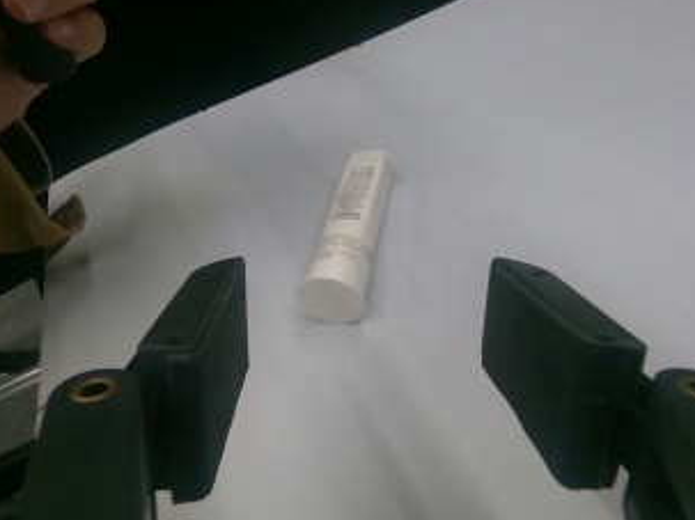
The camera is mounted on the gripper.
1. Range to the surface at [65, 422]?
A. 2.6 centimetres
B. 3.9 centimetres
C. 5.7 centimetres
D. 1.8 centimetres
C
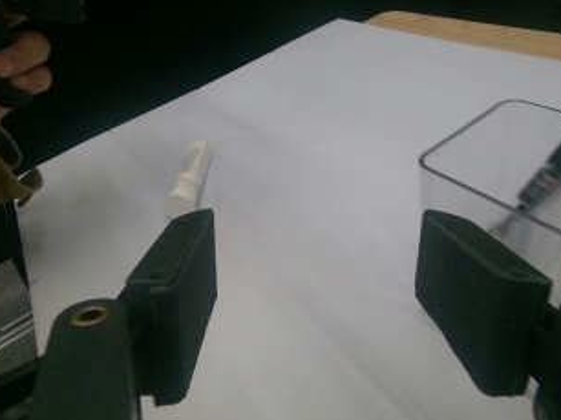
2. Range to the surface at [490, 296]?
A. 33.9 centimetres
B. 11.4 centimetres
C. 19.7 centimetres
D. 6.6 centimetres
D
